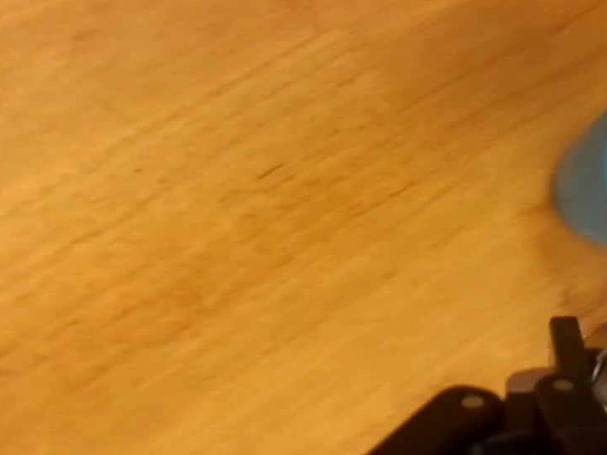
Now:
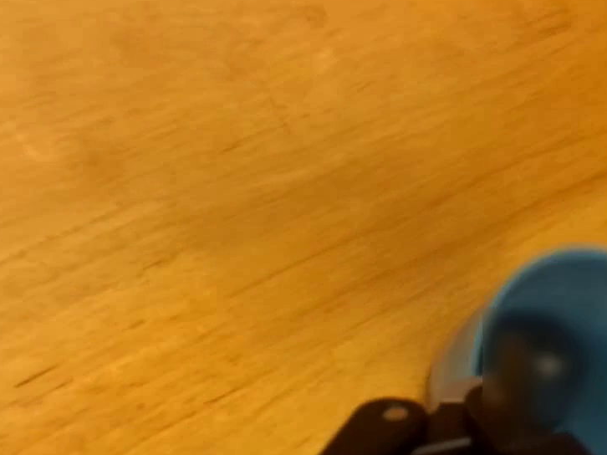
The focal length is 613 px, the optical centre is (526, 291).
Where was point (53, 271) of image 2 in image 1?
[270, 87]
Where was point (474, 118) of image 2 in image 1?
out of view
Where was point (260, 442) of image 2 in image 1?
[430, 228]
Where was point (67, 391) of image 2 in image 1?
[292, 183]
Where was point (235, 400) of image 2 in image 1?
[410, 194]
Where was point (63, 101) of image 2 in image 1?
out of view
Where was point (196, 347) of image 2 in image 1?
[378, 151]
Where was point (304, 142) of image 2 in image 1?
out of view
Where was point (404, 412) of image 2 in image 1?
on the gripper
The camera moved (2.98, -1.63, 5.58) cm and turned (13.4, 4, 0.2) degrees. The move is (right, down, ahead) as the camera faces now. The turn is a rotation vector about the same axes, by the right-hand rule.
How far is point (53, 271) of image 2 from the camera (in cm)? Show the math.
Same point in image 1: (270, 87)
Lens distortion: small
Without the rotation = (270, 87) rotated by (-13.4, -4, -0.2) degrees = (232, 234)
Disparity in x = 232 − 53 = 179 px
Pixels from centre = 232 − 526 = -294 px
Depth = (focal length × move right − pixels from centre × move ahead) / disparity = (613 × 2.98 − (-294) × 5.58) / 179 = (1826.74 − (-1640.52)) / 179 = 3467.26 / 179 = 19.4 cm
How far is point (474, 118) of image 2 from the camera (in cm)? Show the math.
Same point in image 1: out of view, so can't triangulate
Depth ≈ 25.5 cm
